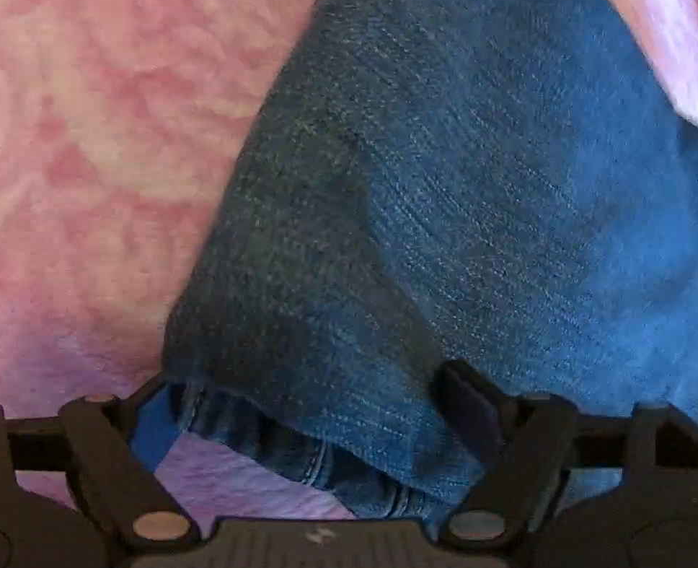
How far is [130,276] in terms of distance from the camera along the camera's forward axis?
0.153 metres

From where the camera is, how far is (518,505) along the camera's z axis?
0.223 ft

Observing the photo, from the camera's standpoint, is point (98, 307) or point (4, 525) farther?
point (98, 307)

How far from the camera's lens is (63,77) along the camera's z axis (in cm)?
14.2

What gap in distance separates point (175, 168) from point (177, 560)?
134mm

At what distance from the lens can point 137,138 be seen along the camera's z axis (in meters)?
0.156

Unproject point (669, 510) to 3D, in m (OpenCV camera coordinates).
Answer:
(0.045, 0.032, 0.060)

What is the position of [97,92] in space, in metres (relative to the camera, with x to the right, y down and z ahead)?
(-0.080, -0.060, 0.149)

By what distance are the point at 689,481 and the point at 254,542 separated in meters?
0.063

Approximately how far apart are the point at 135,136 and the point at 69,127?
0.022 m

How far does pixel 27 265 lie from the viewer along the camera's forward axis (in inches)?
5.32

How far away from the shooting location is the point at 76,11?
14.3 cm

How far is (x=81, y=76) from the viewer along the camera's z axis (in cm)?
14.5

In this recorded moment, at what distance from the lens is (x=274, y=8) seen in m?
0.181

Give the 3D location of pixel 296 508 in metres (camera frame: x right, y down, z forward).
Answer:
(-0.018, 0.082, 0.182)

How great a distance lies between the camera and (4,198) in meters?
0.131

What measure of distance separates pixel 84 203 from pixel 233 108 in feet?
0.201

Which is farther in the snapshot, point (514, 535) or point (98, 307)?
point (98, 307)

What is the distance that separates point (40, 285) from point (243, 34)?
4.40 inches

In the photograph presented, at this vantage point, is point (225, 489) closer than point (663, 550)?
No

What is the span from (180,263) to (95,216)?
0.102ft
